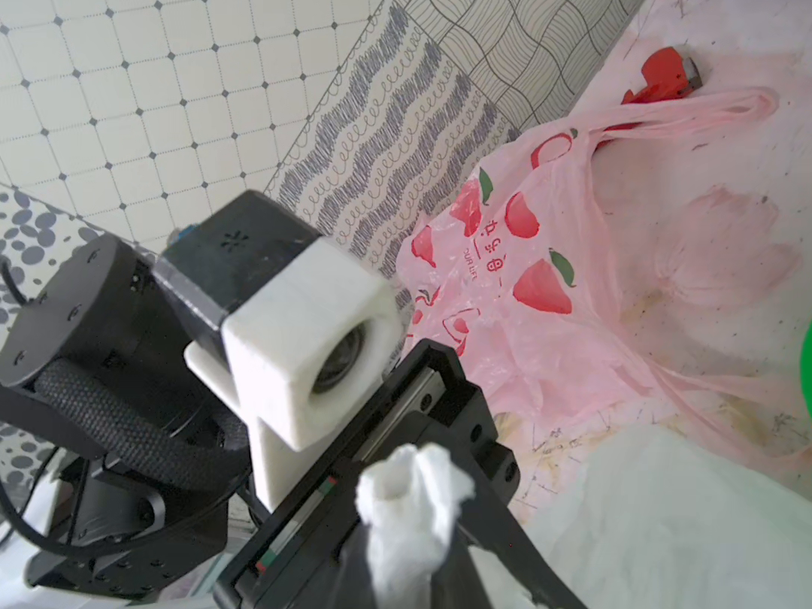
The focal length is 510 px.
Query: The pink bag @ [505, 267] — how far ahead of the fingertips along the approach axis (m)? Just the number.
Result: 0.345
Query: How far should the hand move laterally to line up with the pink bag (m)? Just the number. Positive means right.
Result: +0.091
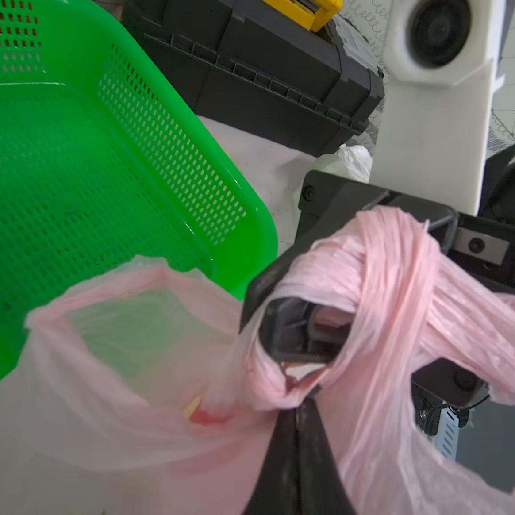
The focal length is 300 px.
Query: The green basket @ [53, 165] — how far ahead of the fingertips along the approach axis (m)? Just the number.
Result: 0.259
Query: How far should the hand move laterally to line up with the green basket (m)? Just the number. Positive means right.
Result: -0.264
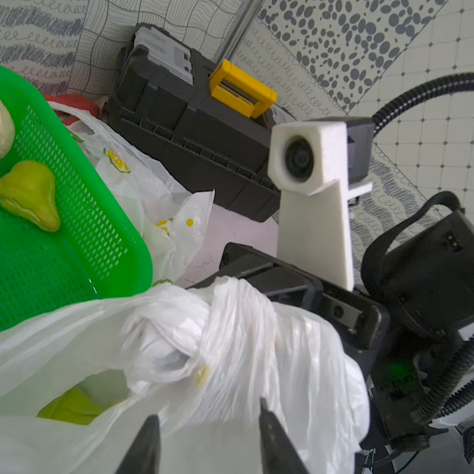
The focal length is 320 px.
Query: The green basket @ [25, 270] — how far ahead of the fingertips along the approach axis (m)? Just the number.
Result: 0.279
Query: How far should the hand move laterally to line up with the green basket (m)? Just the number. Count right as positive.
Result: -0.230
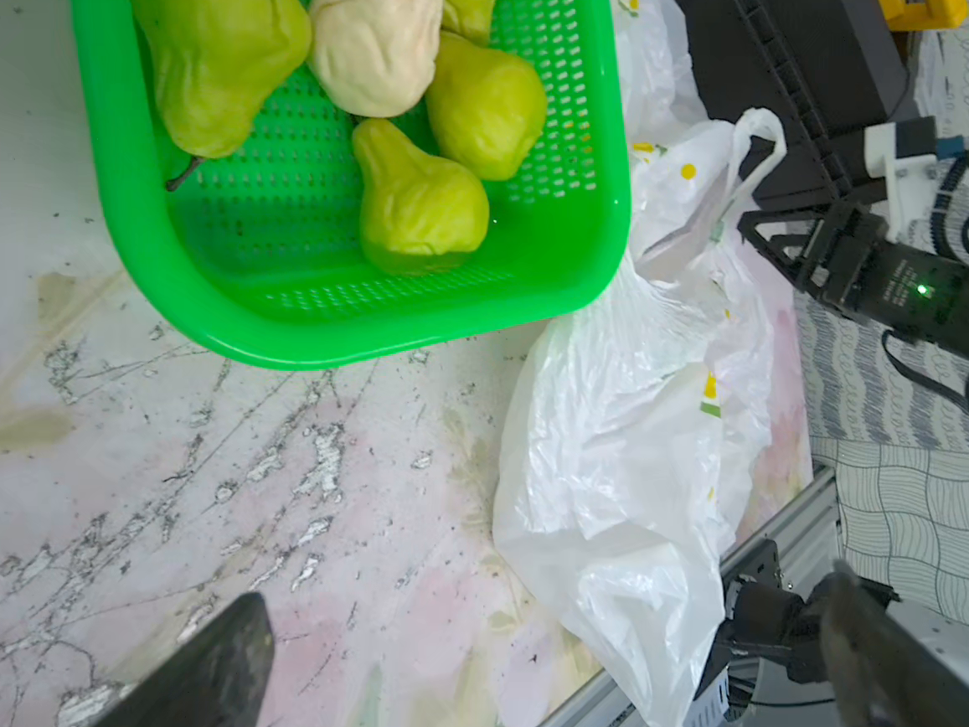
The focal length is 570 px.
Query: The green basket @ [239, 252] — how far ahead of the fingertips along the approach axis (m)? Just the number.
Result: 0.208
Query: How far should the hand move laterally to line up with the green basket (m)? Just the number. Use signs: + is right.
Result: -0.159
